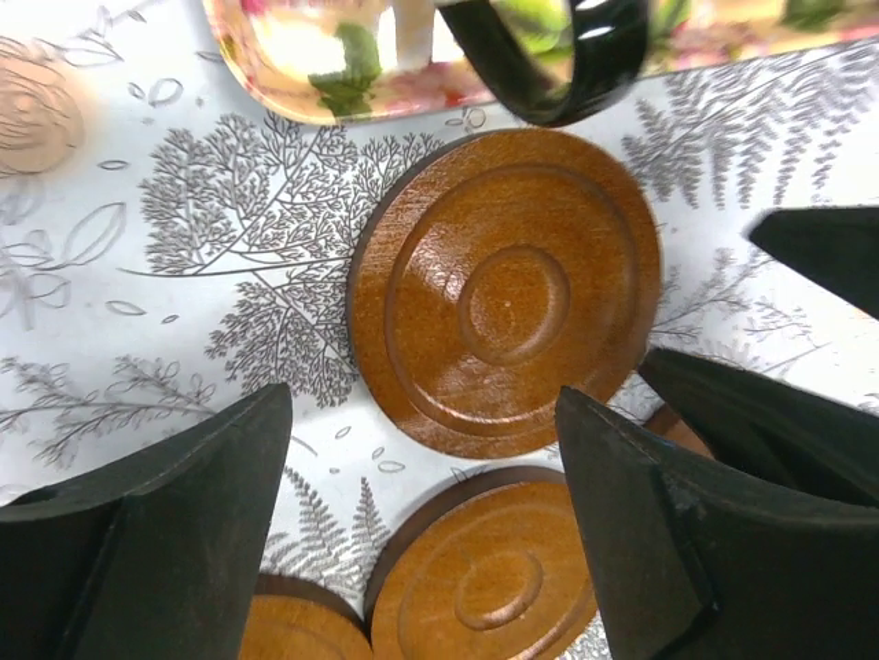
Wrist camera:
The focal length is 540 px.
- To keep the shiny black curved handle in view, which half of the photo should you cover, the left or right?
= left
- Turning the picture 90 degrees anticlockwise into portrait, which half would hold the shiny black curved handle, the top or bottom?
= top
